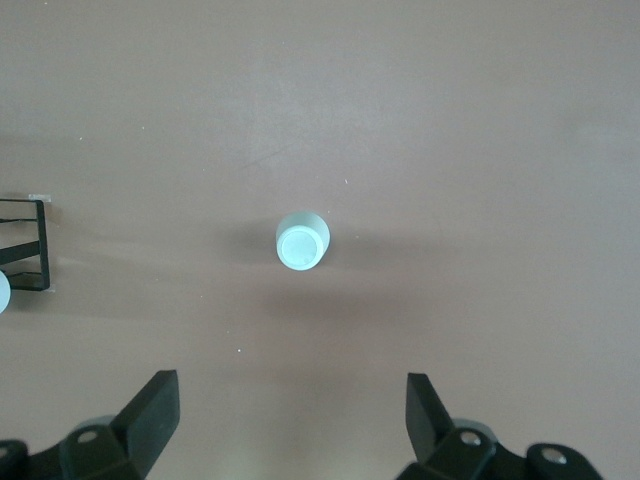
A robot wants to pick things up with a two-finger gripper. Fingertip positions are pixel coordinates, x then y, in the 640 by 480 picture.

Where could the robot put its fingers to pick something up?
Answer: [[272, 233], [332, 247]]

